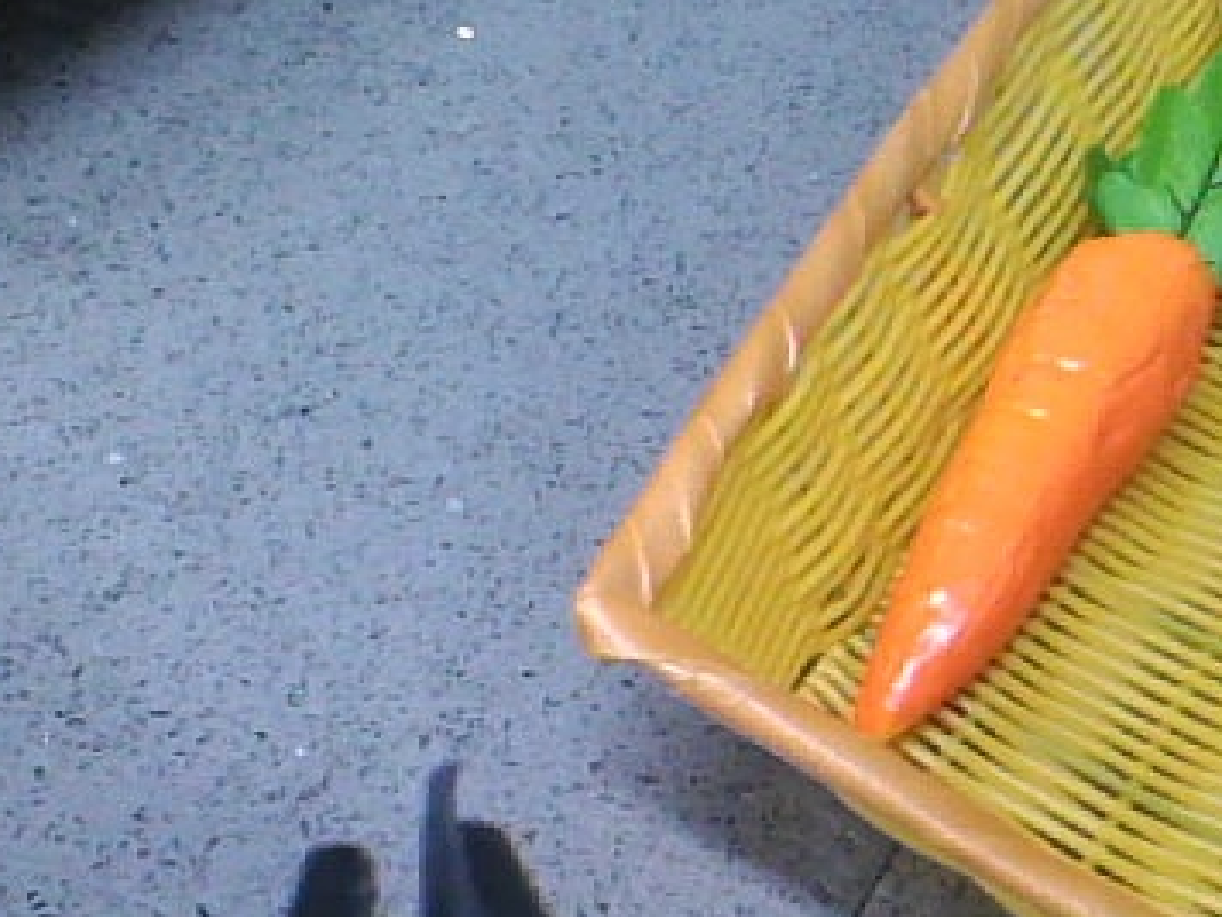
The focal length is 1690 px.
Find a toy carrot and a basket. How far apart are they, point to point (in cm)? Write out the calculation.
Toy carrot: pixel (1096, 365), depth ≈ 35.9 cm
Basket: pixel (1220, 771), depth ≈ 34.2 cm
Gap across the image ≈ 8.4 cm
Depth gap = 35.9 − 34.2 = 1.7 cm
Straight-line distance = √(gap across the image² + depth gap²) = √(8.4² + 1.7²) = 8.6 cm
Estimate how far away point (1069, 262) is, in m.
0.38
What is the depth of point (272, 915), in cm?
32.8
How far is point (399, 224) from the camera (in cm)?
44.0
